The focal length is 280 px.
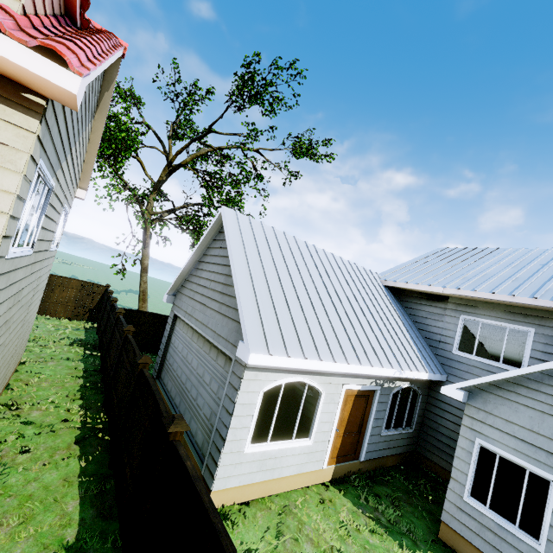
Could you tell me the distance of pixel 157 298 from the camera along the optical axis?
39.1 metres

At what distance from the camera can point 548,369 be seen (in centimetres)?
561

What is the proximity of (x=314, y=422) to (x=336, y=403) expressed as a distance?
812 millimetres

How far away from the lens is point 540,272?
31.7 ft

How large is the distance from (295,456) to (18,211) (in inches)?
280

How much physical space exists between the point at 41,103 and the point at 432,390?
1243 centimetres

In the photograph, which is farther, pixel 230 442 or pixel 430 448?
pixel 430 448

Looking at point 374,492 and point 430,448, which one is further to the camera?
point 430,448

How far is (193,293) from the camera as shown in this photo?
9109 mm

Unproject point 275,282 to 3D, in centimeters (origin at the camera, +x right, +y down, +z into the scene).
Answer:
(-3, 15, 714)

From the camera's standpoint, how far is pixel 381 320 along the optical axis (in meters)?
9.48

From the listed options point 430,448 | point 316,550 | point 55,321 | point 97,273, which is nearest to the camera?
point 316,550

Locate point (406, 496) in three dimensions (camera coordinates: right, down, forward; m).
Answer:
(3.68, 6.22, 7.82)

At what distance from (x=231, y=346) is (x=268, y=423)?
1.89 meters

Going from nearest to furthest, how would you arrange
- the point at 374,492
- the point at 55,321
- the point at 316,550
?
the point at 316,550, the point at 374,492, the point at 55,321

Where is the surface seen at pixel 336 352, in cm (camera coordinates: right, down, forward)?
(146, 184, 672)

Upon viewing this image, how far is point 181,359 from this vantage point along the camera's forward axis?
8781 millimetres

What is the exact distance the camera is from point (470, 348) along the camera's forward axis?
9469 millimetres

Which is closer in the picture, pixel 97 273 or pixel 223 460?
pixel 223 460

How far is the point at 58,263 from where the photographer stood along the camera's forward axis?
5009cm

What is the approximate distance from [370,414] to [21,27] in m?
10.2

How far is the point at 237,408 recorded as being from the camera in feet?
18.4

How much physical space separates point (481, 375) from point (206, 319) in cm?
894
